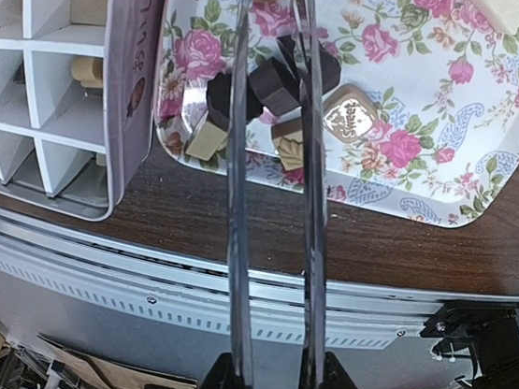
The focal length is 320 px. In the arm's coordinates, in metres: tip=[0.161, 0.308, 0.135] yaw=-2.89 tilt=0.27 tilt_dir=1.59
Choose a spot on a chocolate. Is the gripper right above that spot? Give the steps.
Chocolate: at (272, 81)
Where the gripper would land: (286, 170)
Gap right in the image: about -0.006 m
Gap up in the image: about 0.056 m
Image right, in the arm's axes = (cos(yaw), sin(yaw)) = (cos(-2.89), sin(-2.89)) = (-0.969, -0.249)
Image up, in the arm's axes = (-sin(yaw), cos(yaw)) = (0.249, -0.969)
Move = gap right * image right + gap up * image up = -0.006 * (-0.969, -0.249) + 0.056 * (0.249, -0.969) = (0.020, -0.053) m
New position = tip + move = (0.161, 0.308) + (0.020, -0.053) = (0.181, 0.255) m
Distance to move = sqrt(0.020^2 + (-0.053)^2) = 0.057 m
Lined up (within 0.02 m)? 0.057 >= 0.02, so no
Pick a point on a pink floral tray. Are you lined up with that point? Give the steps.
Pink floral tray: at (466, 94)
Where the gripper would land: (286, 170)
Gap right in the image: about 0.100 m
Gap up in the image: about 0.050 m
Image right, in the arm's axes = (cos(yaw), sin(yaw)) = (cos(-2.89), sin(-2.89)) = (-0.969, -0.249)
Image up, in the arm's axes = (-sin(yaw), cos(yaw)) = (0.249, -0.969)
Move = gap right * image right + gap up * image up = 0.100 * (-0.969, -0.249) + 0.050 * (0.249, -0.969) = (-0.084, -0.073) m
New position = tip + move = (0.161, 0.308) + (-0.084, -0.073) = (0.077, 0.235) m
Distance to move = sqrt((-0.084)^2 + (-0.073)^2) = 0.111 m
Lined up (within 0.02 m)? 0.111 >= 0.02, so no
